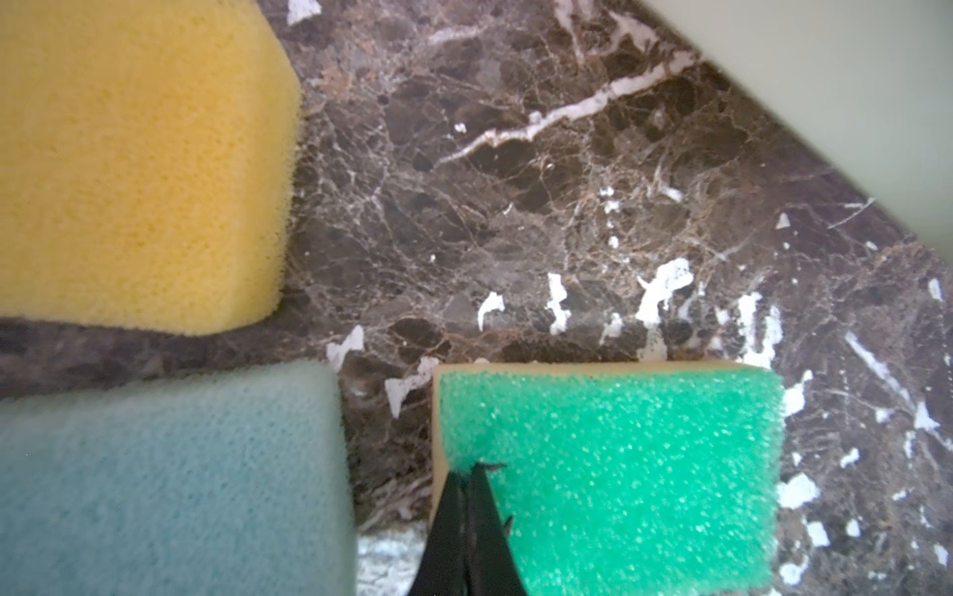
the yellow sponge at x=150, y=96 less than 20 cm from the end effector fingertips
=> yes
